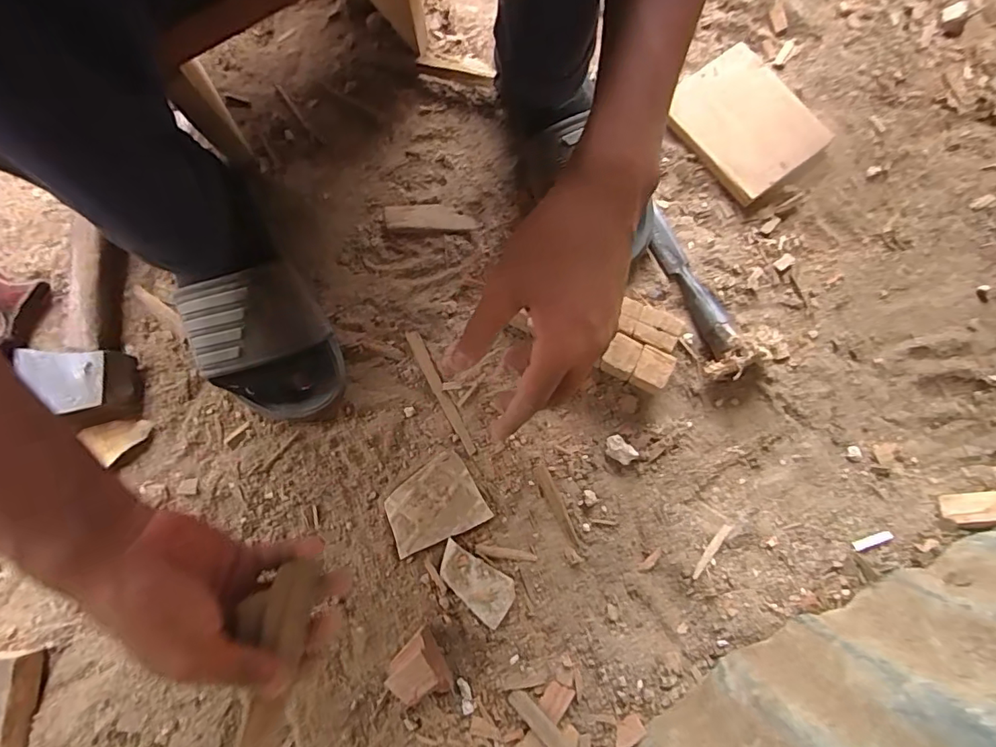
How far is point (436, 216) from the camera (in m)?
0.50
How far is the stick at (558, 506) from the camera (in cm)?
45.2
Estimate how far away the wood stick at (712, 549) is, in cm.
44.5
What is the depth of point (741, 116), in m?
0.50
